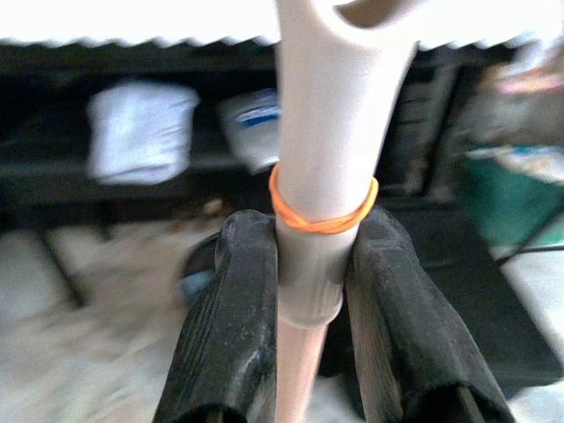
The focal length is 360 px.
Question: Who's closer to the camera, the spot at (34, 402) or the spot at (337, 184)?
Answer: The spot at (337, 184)

Question: Who's closer to the camera, the spot at (146, 376) or the spot at (295, 192)?
Answer: The spot at (295, 192)

Question: Who's closer to the camera, the spot at (92, 341) or the spot at (311, 102)?
Answer: The spot at (311, 102)

